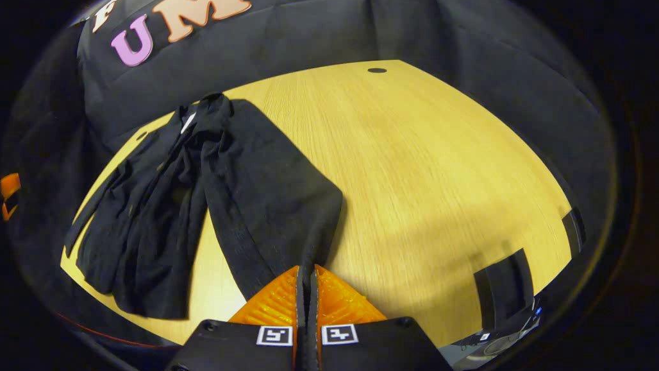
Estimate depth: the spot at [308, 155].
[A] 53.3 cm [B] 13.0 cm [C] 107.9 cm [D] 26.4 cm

D

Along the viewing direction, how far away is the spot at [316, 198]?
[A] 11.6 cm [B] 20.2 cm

B

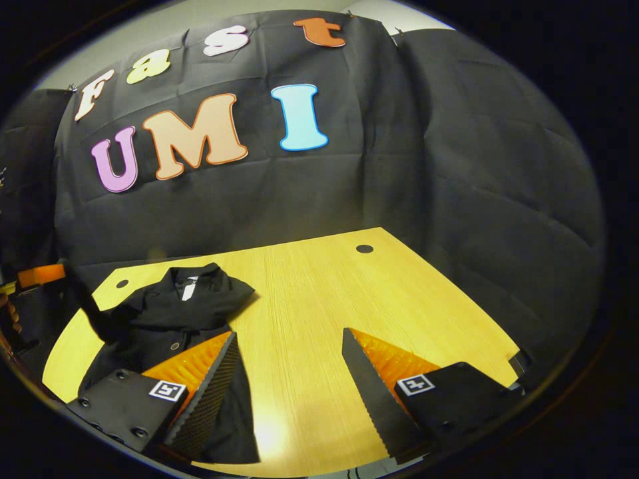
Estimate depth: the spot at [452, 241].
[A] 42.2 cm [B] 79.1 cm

B

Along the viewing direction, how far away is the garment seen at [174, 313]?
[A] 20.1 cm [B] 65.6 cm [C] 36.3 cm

C

